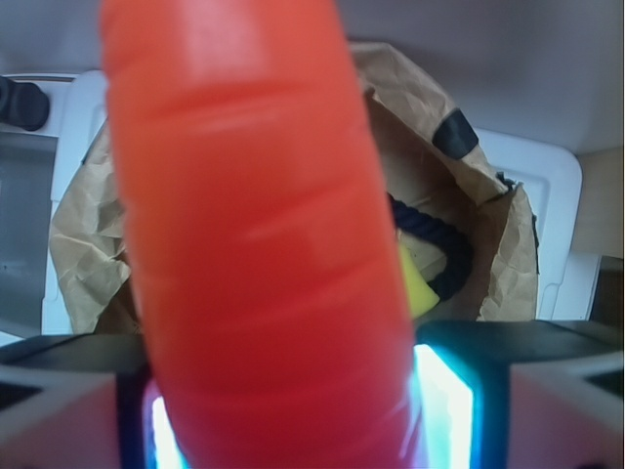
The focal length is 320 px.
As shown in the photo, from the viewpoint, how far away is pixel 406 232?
0.231 metres

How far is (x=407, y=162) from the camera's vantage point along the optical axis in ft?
0.757

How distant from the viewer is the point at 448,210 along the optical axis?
23.2cm

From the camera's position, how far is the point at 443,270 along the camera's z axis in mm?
227

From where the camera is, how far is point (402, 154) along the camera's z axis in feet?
0.753

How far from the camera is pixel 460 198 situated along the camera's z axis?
0.230 metres

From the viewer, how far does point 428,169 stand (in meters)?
0.230

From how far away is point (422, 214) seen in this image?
23.1 cm

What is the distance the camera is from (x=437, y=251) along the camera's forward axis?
229 millimetres
